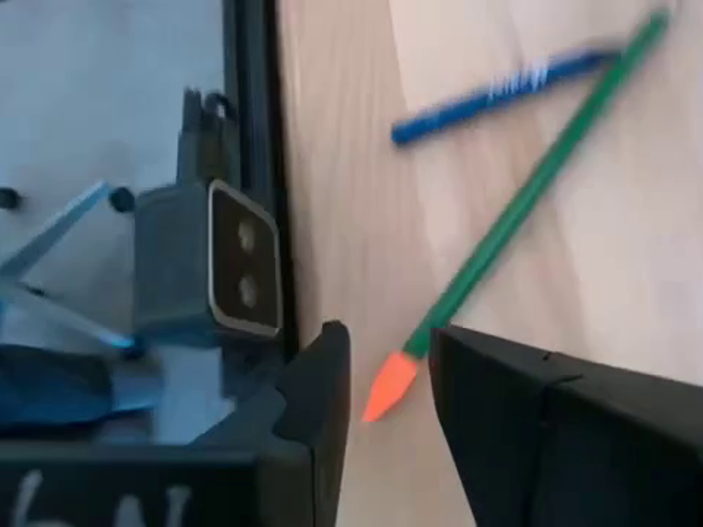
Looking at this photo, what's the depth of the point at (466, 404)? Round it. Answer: 3in.
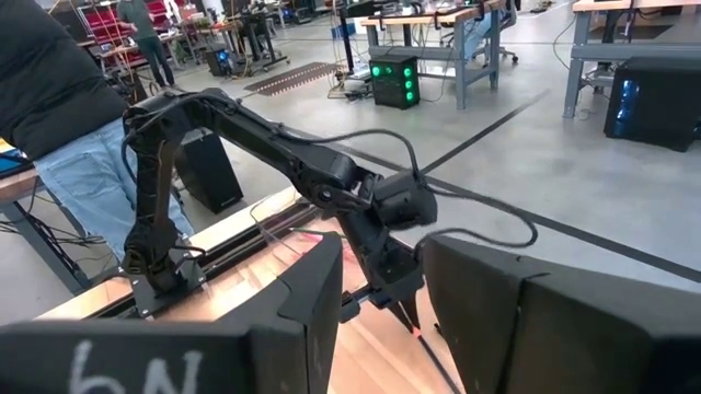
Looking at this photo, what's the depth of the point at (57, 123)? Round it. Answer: 47in.
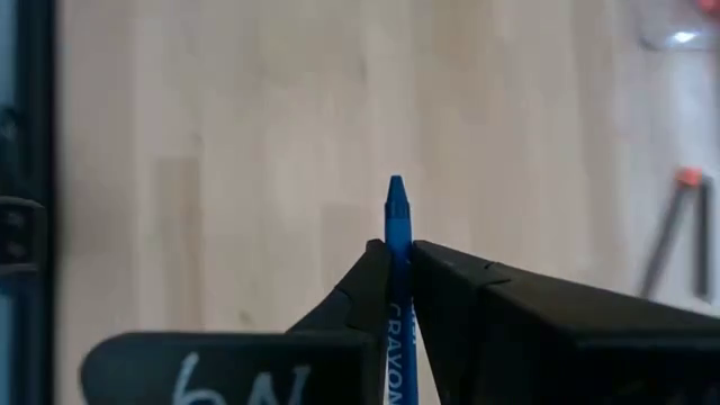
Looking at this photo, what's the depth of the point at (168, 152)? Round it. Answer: 11in.
